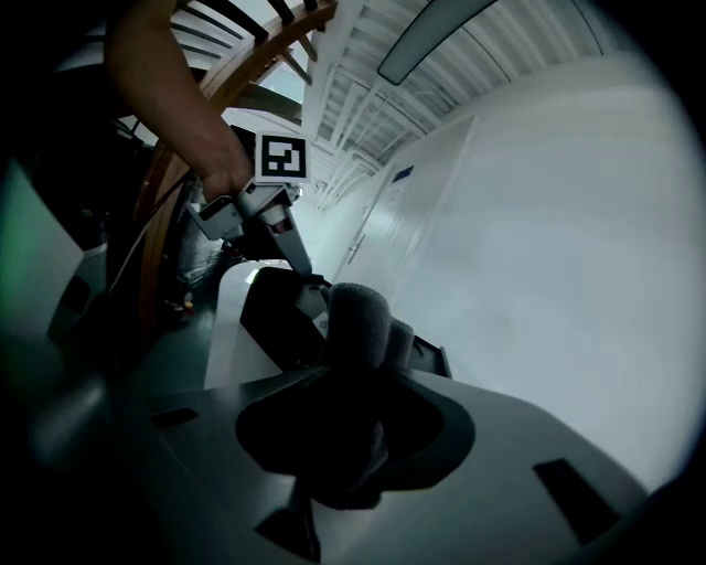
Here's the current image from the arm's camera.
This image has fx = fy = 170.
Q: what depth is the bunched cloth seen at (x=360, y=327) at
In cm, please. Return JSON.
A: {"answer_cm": 8.5}
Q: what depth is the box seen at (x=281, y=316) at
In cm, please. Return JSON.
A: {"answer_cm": 16.7}
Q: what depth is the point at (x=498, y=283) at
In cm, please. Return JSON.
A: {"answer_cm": 41.2}
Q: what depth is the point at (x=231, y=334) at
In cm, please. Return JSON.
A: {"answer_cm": 16.5}
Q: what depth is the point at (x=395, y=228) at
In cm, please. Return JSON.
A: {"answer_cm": 111.3}
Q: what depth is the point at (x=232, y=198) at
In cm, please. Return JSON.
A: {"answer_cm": 15.5}
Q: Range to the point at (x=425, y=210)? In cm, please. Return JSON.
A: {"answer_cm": 87.7}
